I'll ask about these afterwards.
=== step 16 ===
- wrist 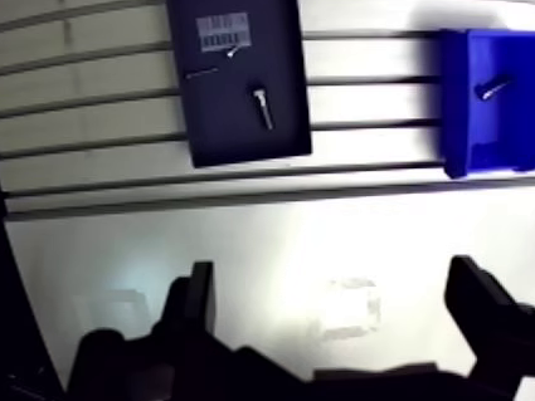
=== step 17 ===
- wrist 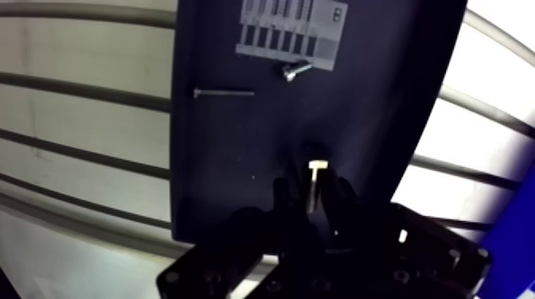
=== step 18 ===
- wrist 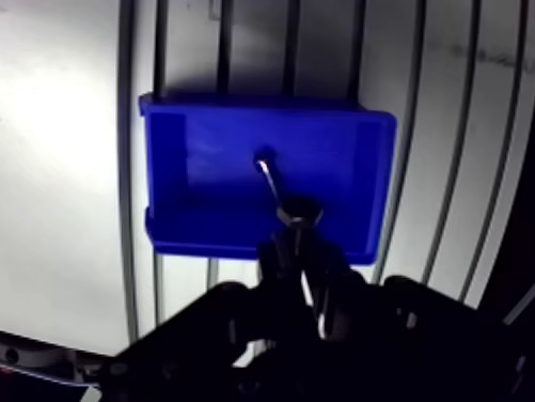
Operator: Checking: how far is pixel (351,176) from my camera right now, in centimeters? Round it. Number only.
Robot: 32
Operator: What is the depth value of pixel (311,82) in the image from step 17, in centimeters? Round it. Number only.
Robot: 15
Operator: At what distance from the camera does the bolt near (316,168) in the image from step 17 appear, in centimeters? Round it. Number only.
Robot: 17
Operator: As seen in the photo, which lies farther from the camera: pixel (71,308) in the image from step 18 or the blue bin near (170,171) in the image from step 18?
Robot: pixel (71,308) in the image from step 18
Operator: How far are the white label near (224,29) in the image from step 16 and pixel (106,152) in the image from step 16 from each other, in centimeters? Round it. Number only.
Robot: 19
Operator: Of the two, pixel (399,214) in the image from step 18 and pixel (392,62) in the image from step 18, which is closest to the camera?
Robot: pixel (392,62) in the image from step 18
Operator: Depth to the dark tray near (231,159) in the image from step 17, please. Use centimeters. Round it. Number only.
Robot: 18
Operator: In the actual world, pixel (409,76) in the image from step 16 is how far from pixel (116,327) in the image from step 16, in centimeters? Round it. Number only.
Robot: 48
